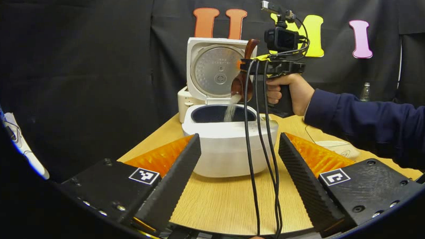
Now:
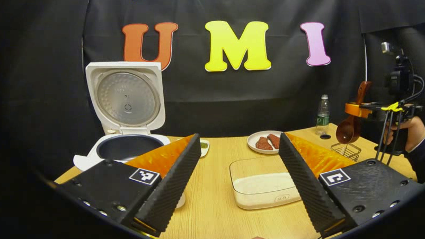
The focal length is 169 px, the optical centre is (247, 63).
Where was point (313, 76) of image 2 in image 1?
[357, 66]
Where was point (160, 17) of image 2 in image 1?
[229, 4]
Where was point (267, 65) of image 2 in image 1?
[321, 53]
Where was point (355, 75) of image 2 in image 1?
[391, 70]
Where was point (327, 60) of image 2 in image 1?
[369, 54]
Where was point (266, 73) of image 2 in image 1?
[319, 60]
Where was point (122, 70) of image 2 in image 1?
[223, 45]
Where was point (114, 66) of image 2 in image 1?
[215, 41]
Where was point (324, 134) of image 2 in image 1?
hidden
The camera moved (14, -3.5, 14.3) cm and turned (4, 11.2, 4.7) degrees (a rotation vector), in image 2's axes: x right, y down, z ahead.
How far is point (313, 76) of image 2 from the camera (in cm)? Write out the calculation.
In image 1: (357, 66)
Lens distortion: too large to triangulate
Depth ≈ 86.4 cm
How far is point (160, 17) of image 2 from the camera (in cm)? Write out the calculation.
In image 1: (229, 4)
Lens distortion: too large to triangulate
Depth ≈ 75.1 cm
